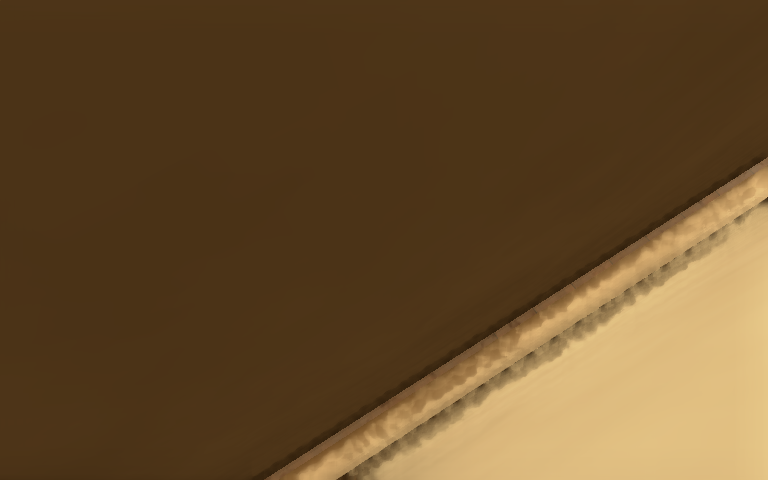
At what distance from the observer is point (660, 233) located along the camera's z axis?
1400mm

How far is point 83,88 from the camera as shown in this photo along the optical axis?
0.080 m

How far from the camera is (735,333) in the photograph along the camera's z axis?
11.8 cm

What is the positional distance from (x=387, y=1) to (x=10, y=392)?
0.168m

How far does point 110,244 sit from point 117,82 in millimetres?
51

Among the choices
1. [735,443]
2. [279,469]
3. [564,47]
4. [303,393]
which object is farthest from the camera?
[279,469]

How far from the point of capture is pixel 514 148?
0.213 m

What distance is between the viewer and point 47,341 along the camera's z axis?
0.138 m

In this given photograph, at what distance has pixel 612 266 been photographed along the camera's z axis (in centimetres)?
137.5

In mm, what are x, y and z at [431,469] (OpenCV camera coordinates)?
(24, 116, 231)

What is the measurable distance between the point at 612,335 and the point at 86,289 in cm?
30.4

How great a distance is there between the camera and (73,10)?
2.71 inches

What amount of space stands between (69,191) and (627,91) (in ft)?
0.794

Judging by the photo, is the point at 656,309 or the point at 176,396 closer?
the point at 176,396

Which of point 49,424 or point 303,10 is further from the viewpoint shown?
point 49,424

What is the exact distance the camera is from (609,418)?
0.377 ft

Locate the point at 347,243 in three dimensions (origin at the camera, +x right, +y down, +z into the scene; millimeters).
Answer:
(-16, 2, 200)

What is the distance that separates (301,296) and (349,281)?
0.100ft

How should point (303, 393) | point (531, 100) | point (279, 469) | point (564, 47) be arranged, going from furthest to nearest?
1. point (279, 469)
2. point (303, 393)
3. point (531, 100)
4. point (564, 47)

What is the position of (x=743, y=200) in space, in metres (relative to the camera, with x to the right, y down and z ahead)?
(1.114, -0.122, 1.417)

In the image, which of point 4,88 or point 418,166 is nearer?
point 4,88

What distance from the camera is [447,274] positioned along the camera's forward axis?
358 millimetres

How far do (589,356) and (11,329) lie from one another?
274 millimetres
